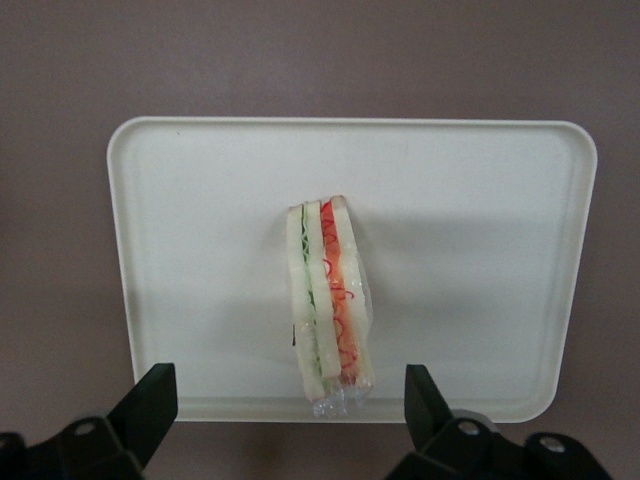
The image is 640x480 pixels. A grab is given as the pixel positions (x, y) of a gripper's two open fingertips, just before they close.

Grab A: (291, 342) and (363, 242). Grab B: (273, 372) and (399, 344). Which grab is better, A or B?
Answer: B

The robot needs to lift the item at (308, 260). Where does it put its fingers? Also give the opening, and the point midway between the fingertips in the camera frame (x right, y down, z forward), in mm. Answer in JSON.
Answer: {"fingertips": [[270, 340], [393, 315]], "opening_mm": 85, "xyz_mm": [6, 56, 263]}

